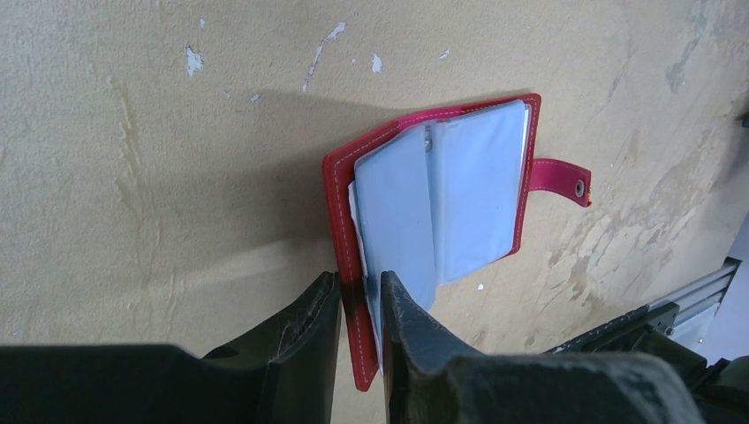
The sideways correction needed to align the end effector with the red card holder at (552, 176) is 11.3 centimeters to the right.
In the pointing direction, the distance still to close between the jaws and the red card holder is 9.2 centimeters.
